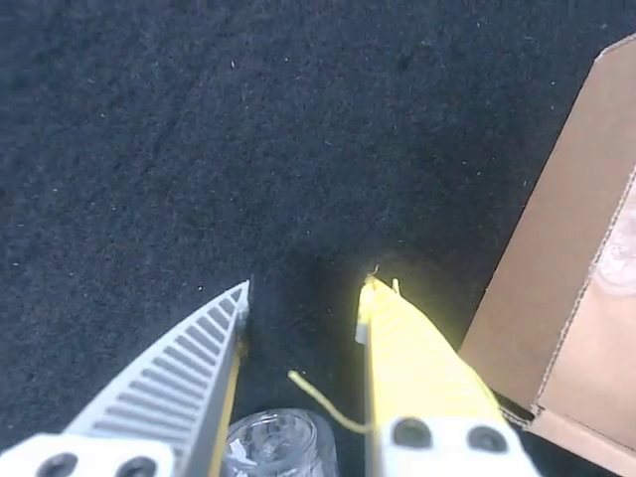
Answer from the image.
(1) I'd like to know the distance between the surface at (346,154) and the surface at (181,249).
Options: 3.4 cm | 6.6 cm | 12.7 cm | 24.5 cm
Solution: 6.6 cm
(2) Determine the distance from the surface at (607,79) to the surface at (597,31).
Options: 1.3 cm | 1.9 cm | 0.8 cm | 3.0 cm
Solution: 3.0 cm
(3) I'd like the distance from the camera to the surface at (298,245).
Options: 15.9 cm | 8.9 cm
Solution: 15.9 cm
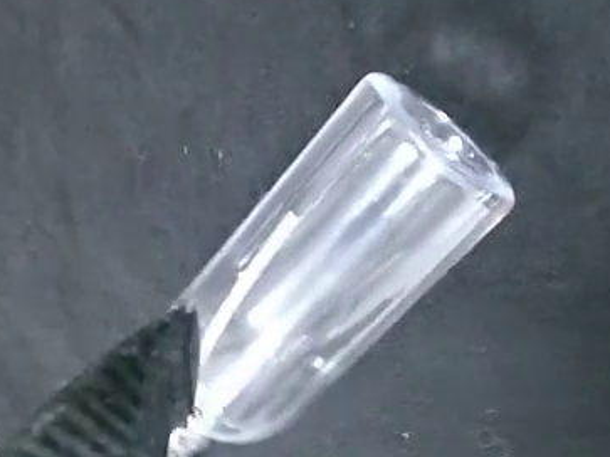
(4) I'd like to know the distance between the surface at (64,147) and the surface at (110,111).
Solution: 1.5 cm.
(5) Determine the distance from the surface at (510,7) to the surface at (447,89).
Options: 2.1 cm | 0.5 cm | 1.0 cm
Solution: 2.1 cm
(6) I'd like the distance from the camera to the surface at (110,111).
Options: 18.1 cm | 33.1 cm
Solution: 18.1 cm
